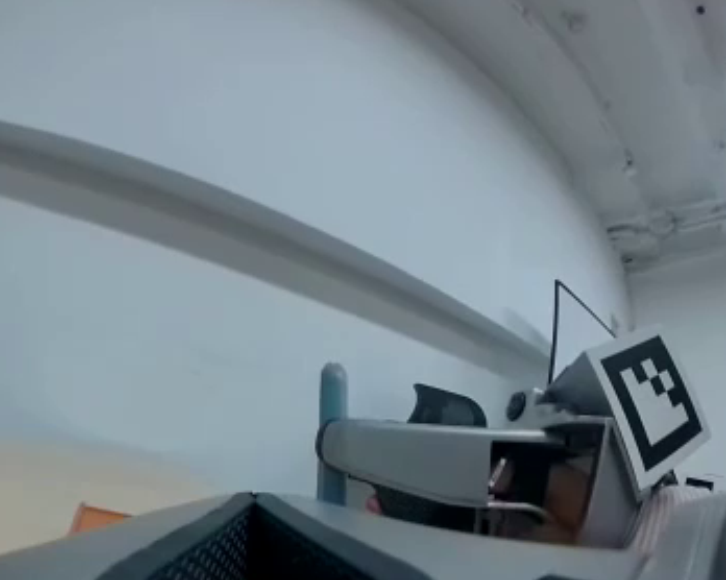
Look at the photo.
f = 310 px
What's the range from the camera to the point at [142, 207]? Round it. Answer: Its depth is about 72 centimetres.
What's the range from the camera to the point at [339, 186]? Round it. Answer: Its depth is about 96 centimetres.
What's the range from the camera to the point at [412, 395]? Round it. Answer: Its depth is about 120 centimetres.
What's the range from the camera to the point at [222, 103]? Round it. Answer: Its depth is about 78 centimetres.
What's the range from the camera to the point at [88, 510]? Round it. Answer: Its depth is about 22 centimetres.
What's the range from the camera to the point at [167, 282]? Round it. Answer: Its depth is about 74 centimetres.
